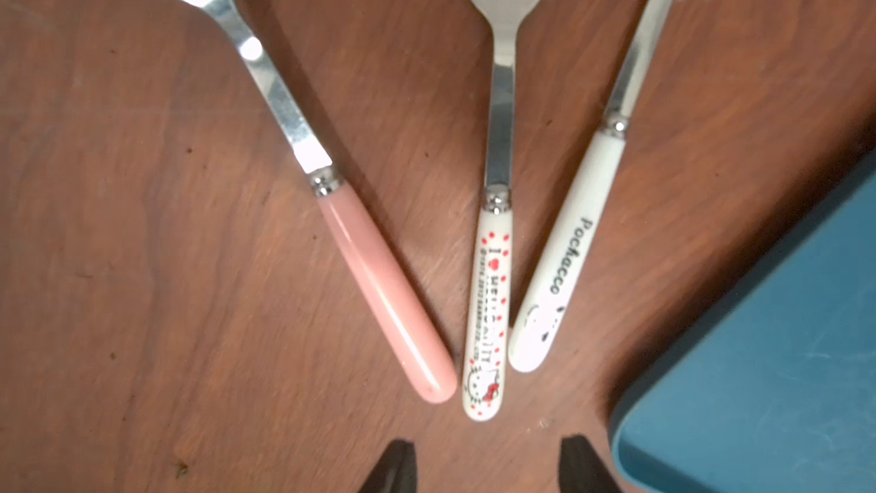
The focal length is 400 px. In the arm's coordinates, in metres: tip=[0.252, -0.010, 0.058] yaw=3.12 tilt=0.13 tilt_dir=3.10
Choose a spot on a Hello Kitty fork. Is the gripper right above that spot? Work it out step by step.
Hello Kitty fork: at (488, 314)
Going straight down, the gripper lands at: (480, 331)
Offset right in the image ≈ 0.003 m
Offset up in the image ≈ 0.006 m
Image right, in the arm's axes = (cos(yaw), sin(yaw)) = (cos(3.12), sin(3.12)) = (-1.000, 0.022)
Image up, in the arm's axes = (-sin(yaw), cos(yaw)) = (-0.022, -1.000)
Move = offset right · image right + offset up · image up = 0.003 · (-1.000, 0.022) + 0.006 · (-0.022, -1.000) = (-0.003, -0.006) m
New position = tip + move = (0.252, -0.010) + (-0.003, -0.006) = (0.249, -0.016) m
Distance to move = √((-0.003)² + (-0.006)²) = 0.007 m
Lined up (within 0.02 m)? 0.007 < 0.02, so yes
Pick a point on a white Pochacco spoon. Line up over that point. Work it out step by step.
White Pochacco spoon: at (564, 259)
Going straight down, the gripper lands at: (480, 331)
Offset right in the image ≈ 0.025 m
Offset up in the image ≈ 0.025 m
Image right, in the arm's axes = (cos(yaw), sin(yaw)) = (cos(3.12), sin(3.12)) = (-1.000, 0.022)
Image up, in the arm's axes = (-sin(yaw), cos(yaw)) = (-0.022, -1.000)
Move = offset right · image right + offset up · image up = 0.025 · (-1.000, 0.022) + 0.025 · (-0.022, -1.000) = (-0.026, -0.024) m
New position = tip + move = (0.252, -0.010) + (-0.026, -0.024) = (0.226, -0.034) m
Distance to move = √((-0.026)² + (-0.024)²) = 0.035 m
Lined up before moving (within 0.02 m)? 0.035 ≥ 0.02, so no
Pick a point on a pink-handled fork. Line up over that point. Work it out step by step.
Pink-handled fork: at (384, 301)
Going straight down, the gripper lands at: (480, 331)
Offset right in the image ≈ -0.028 m
Offset up in the image ≈ 0.013 m
Image right, in the arm's axes = (cos(yaw), sin(yaw)) = (cos(3.12), sin(3.12)) = (-1.000, 0.022)
Image up, in the arm's axes = (-sin(yaw), cos(yaw)) = (-0.022, -1.000)
Move = offset right · image right + offset up · image up = -0.028 · (-1.000, 0.022) + 0.013 · (-0.022, -1.000) = (0.028, -0.014) m
New position = tip + move = (0.252, -0.010) + (0.028, -0.014) = (0.280, -0.024) m
Distance to move = √(0.028² + (-0.014)²) = 0.031 m
Lined up before moving (within 0.02 m)? 0.031 ≥ 0.02, so no
